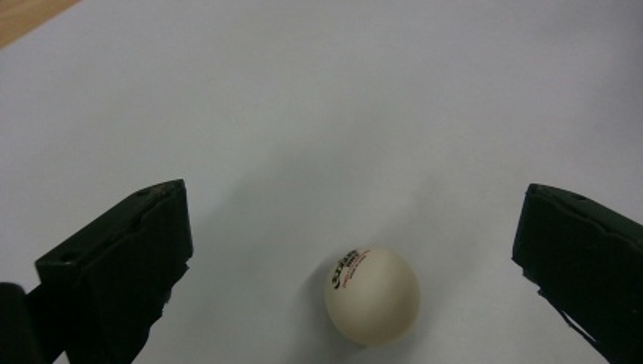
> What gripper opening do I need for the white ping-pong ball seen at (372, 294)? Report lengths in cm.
about 3.8 cm
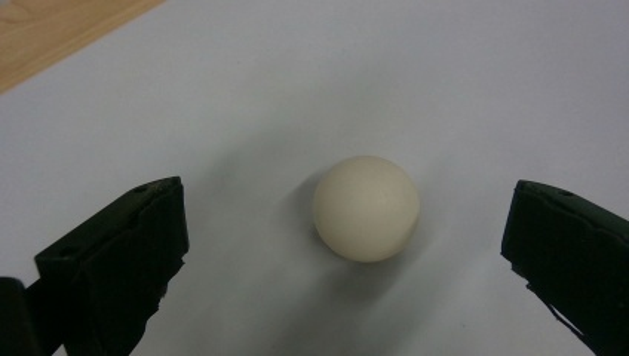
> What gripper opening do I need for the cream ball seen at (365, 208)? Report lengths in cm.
about 3.9 cm
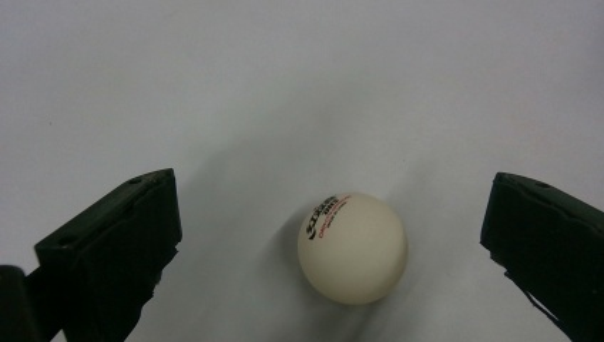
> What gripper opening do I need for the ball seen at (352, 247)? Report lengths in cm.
about 3.7 cm
